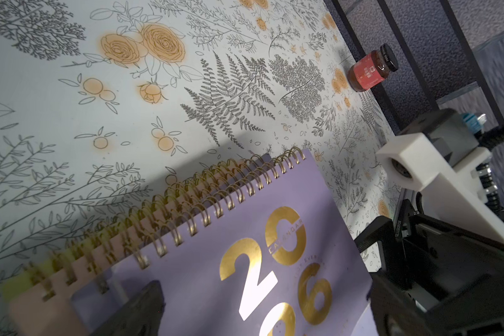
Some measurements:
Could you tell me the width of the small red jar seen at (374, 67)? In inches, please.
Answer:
2.4 in wide.
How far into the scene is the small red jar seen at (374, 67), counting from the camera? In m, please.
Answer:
The small red jar seen at (374, 67) sits about 0.432 m away.
